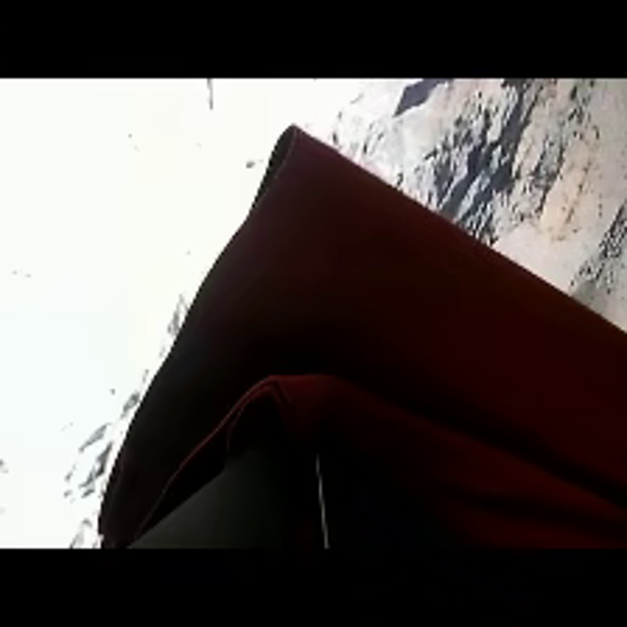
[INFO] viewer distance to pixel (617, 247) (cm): 39.5
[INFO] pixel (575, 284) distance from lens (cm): 38.7
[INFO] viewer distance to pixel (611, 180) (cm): 38.3
